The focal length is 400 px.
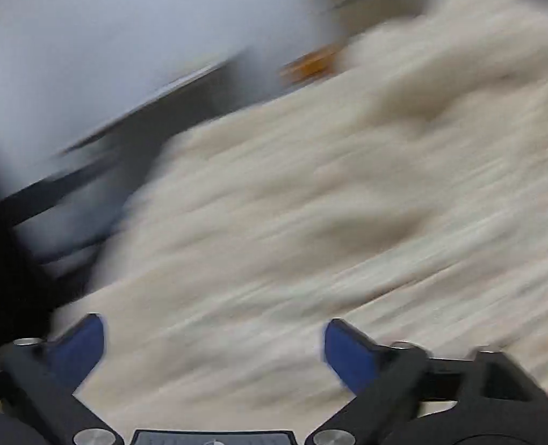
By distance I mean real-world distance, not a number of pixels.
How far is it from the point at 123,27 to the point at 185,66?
42.9 cm

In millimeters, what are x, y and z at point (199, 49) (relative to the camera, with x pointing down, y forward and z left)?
(-928, 1970, 378)

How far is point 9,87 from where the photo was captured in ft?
6.076

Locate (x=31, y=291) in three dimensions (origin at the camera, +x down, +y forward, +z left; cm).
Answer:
(26.1, 127.9, 89.5)

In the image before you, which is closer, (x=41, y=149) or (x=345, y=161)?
(x=345, y=161)

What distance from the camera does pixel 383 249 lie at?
0.479 m

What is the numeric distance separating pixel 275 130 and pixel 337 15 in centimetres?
109.3

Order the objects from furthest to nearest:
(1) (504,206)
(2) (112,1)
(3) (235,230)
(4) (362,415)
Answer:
(2) (112,1) → (3) (235,230) → (1) (504,206) → (4) (362,415)

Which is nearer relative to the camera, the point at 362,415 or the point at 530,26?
the point at 362,415

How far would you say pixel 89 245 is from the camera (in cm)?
143.6

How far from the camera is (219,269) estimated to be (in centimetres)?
57.5

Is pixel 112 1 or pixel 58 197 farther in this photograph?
pixel 112 1

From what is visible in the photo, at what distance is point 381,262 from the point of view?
461 millimetres

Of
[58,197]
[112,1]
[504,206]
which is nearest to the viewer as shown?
[504,206]

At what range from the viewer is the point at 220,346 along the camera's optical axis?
0.456 meters

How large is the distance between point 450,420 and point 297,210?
1.785 feet

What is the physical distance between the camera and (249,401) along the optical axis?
0.373m

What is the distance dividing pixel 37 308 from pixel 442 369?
1.507 metres

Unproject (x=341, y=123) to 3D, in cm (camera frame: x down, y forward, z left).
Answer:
(-20.4, 80.6, -14.4)

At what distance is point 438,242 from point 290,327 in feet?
0.636

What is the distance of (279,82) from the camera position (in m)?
2.034

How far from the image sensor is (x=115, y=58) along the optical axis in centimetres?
201.7

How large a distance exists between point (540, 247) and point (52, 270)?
1611mm
